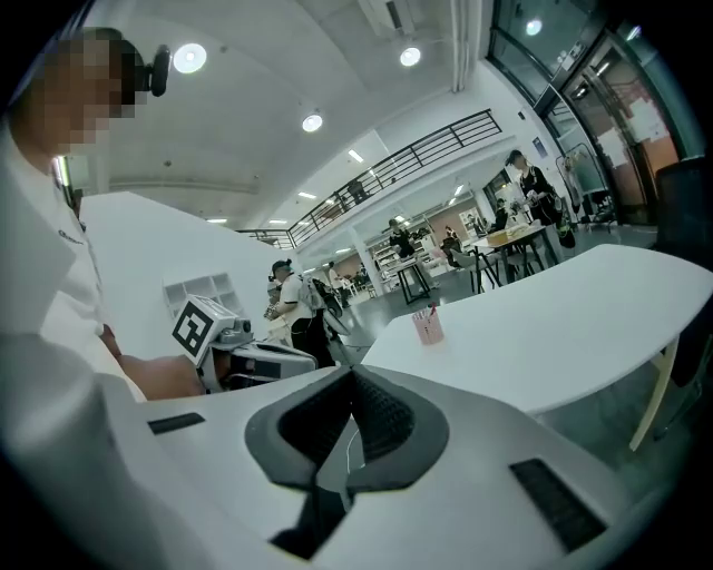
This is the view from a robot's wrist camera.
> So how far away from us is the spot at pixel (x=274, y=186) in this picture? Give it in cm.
About 547.7 cm.
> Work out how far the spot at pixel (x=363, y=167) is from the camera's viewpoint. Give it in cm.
Roughly 543.4 cm.
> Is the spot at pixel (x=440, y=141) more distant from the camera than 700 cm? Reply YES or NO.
NO
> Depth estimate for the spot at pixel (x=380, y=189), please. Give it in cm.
Estimated at 464.1 cm.
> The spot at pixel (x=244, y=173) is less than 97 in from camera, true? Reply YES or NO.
NO
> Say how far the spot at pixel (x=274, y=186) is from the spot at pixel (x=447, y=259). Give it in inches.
I'd say 252.3 in.
